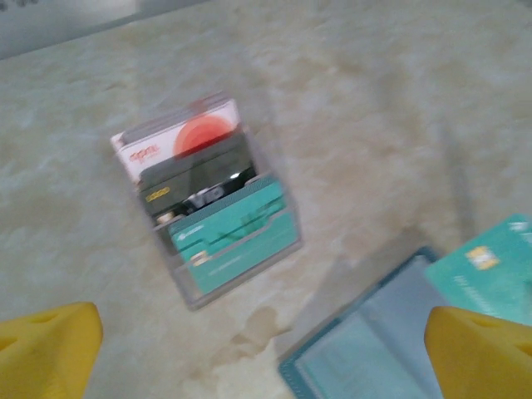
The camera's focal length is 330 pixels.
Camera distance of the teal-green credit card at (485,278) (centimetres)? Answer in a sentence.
From the viewpoint of this photo, the teal-green credit card at (485,278) is 16.1 centimetres away.
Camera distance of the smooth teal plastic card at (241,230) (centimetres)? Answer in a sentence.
From the viewpoint of this photo, the smooth teal plastic card at (241,230) is 24.3 centimetres away.
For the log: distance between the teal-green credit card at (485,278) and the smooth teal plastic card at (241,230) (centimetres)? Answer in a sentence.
The Euclidean distance from the teal-green credit card at (485,278) to the smooth teal plastic card at (241,230) measures 15.1 centimetres.
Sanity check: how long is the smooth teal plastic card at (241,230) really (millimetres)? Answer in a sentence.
The maximum extent of the smooth teal plastic card at (241,230) is roughly 86 millimetres.
